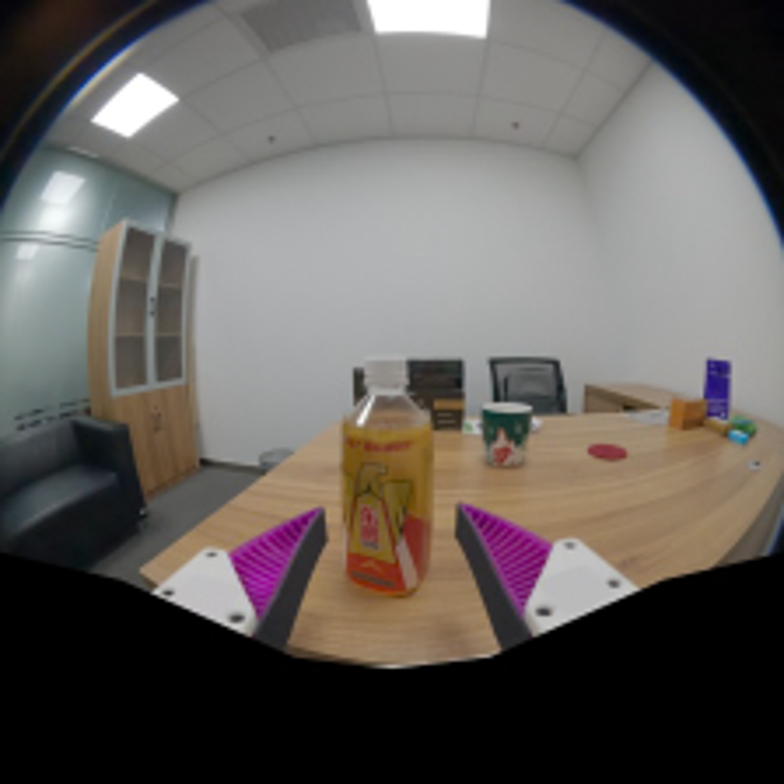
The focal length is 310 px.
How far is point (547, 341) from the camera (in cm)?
177.0
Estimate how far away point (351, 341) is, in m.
1.861
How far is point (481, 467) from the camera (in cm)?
47.0
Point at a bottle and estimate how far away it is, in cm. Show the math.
Location: (386, 498)
Edge pixels: (344, 479), (432, 479)
Size in pixels = 432 - 344 = 88 px
Physical size: about 5.9 cm
Depth = focal length * physical size / size in pixels = 310 * 5.9 / 88 = 20.8 cm
